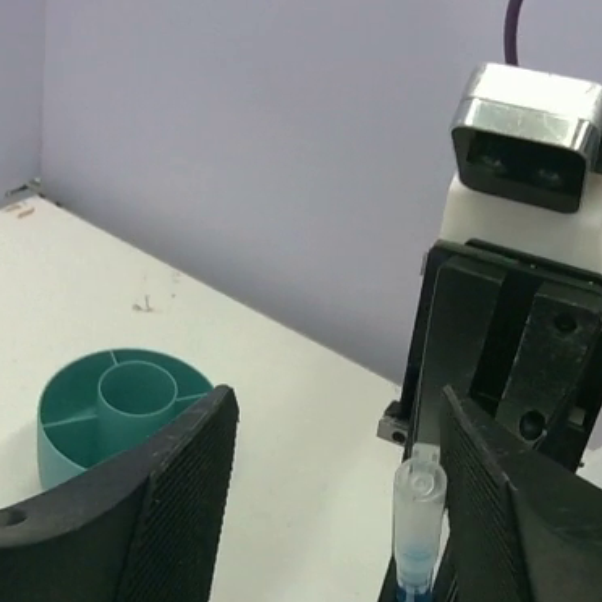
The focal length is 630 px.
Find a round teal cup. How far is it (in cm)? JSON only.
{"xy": [109, 400], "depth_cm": 52.7}
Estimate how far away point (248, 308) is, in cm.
84.1
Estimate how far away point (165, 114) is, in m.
0.813
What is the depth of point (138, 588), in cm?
8.2
